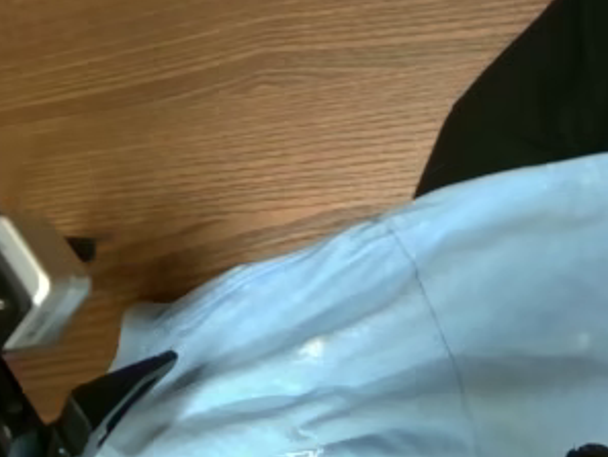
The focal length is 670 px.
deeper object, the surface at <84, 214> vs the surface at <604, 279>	The surface at <84, 214>.
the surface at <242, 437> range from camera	390 millimeters.
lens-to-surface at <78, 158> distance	449 millimeters.
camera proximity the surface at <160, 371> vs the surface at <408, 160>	The surface at <160, 371>.
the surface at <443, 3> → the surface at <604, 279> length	181 millimeters.
